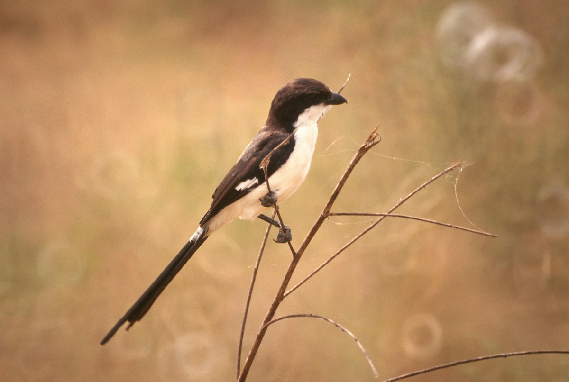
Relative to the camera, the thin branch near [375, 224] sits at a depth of 39.1 cm.
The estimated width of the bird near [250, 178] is 5.3 cm.
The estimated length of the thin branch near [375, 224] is 11.0 cm.
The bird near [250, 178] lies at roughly 43.2 cm from the camera.
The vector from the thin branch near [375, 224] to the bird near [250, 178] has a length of 8.1 cm.
